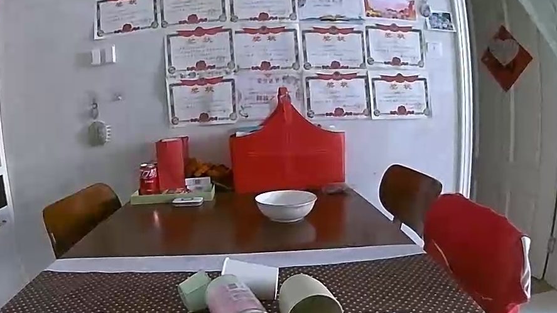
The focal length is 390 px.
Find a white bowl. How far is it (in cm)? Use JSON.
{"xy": [279, 208], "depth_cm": 101.2}
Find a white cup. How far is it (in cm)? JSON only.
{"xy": [262, 278], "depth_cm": 60.3}
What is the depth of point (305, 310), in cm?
52.1
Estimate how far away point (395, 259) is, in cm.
73.4
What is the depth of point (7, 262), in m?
1.62
